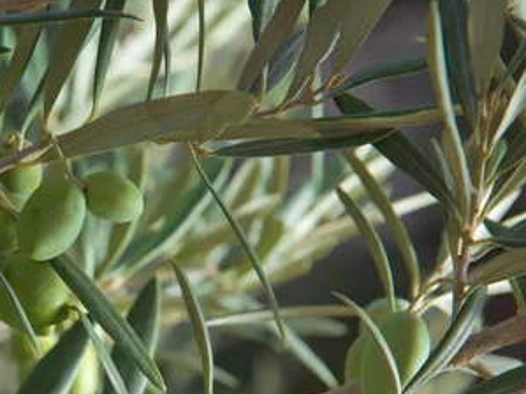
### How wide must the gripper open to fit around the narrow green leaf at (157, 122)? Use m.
The estimated width of the narrow green leaf at (157, 122) is 0.009 m.

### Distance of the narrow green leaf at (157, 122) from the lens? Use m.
Judging by eye, the narrow green leaf at (157, 122) is 0.358 m from the camera.

